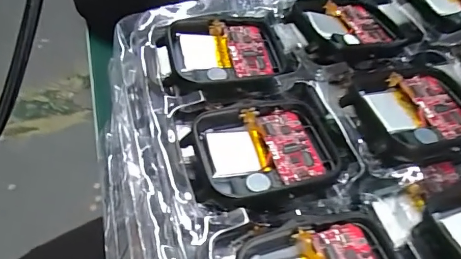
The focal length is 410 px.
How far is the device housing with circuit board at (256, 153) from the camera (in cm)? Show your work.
Edge pixels: (193, 150), (337, 150)
Real size ~ 4.6 cm
Size in pixels = 337 - 193 = 144 px
Distance from the camera = focal length * real size / size in pixels = 410 * 4.6 / 144 = 13.1 cm
